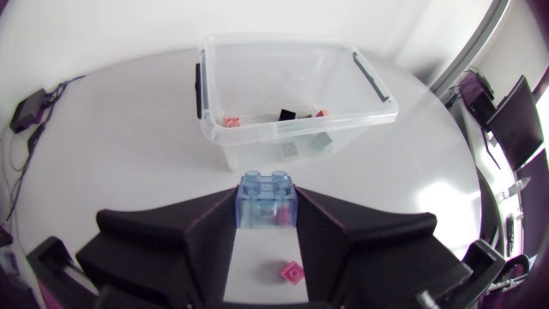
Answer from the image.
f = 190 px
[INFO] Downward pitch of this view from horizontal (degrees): 62
